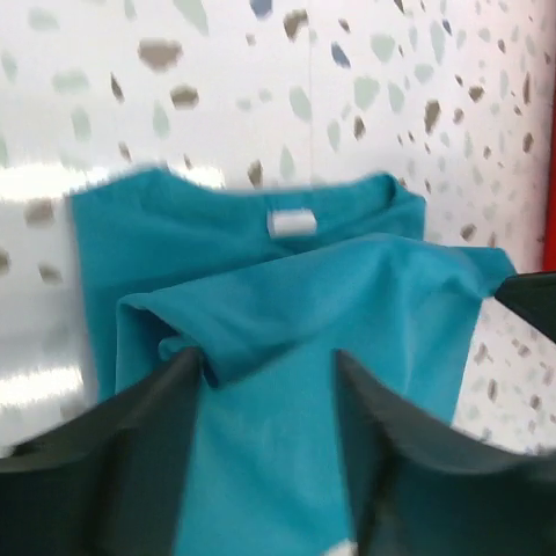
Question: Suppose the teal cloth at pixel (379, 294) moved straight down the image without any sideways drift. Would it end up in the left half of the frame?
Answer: no

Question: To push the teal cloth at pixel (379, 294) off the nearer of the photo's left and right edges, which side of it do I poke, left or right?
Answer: left

